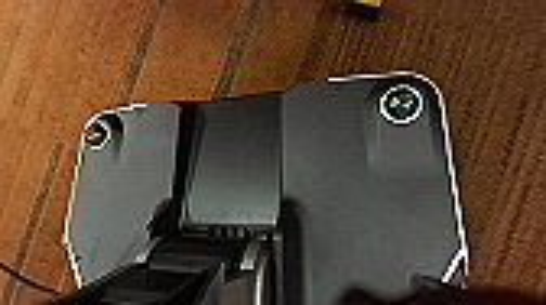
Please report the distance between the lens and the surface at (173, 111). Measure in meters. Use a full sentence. The surface at (173, 111) lies at roughly 0.531 m from the camera.
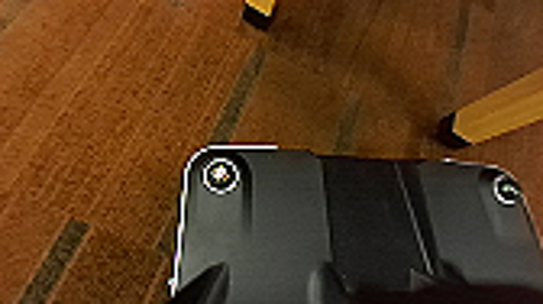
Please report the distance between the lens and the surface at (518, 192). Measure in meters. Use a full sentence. The surface at (518, 192) lies at roughly 0.556 m from the camera.
